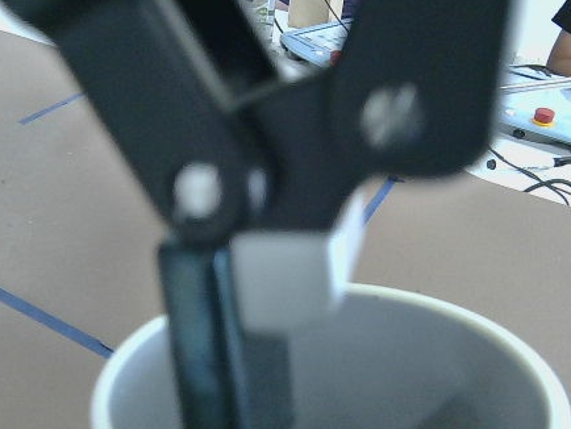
**Could you figure out which of the surface at (557, 330) and the surface at (138, 100) is farther away? Return JSON.**
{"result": "surface at (557, 330)"}

**If I'm looking through this camera, how far away is the surface at (250, 378)? In cm, please. Return JSON.**
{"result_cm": 8.5}

**Given 60 cm, is the surface at (8, 324) nearer the camera than that? Return JSON.**
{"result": true}

**distance camera the surface at (66, 162)
In cm, please. Return JSON.**
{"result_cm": 61.7}

**Am I right that the surface at (520, 366) is closer to the camera than the surface at (8, 149), or not? Return JSON.**
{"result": true}

**What distance is there between the surface at (520, 366) and the surface at (557, 330)? In cm, please. Return JSON.**
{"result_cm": 41.0}

